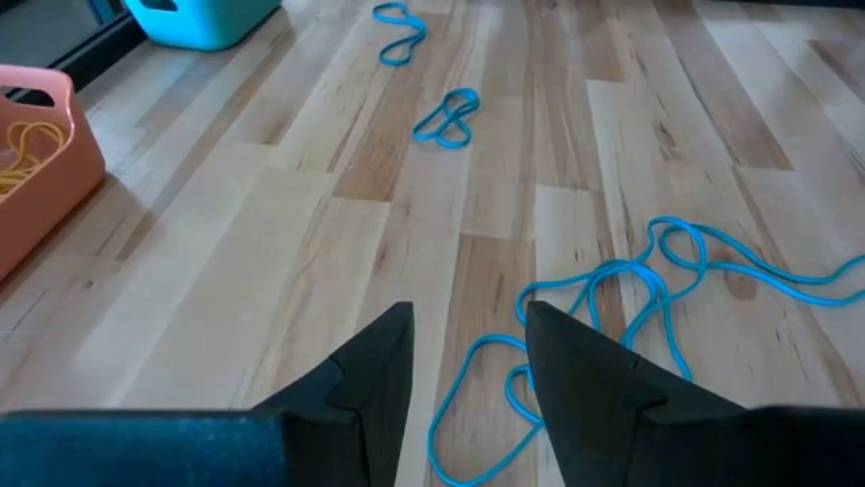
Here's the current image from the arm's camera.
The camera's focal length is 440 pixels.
Q: What 3D move, in the hand's own frame, puts the fingertips on the orange basket at column 68, row 175 in cm? Digits only. Positive means right and up and forward.
A: [-21.9, 1.0, 14.7]
Q: If I want the jaws centered on the teal basket at column 193, row 25 vertically in the wrist view, how far up or down do I go in cm? Digits only. Count up as positive.
A: 10.7
Q: Is the teal basket at column 193, row 25 found on the right side of the jaws from the camera's view? (Y/N)
A: N
Q: Give the along-axis distance from the fingertip plane to the teal basket at column 193, row 25. Report lengths in cm. Digits only.
A: 31.1
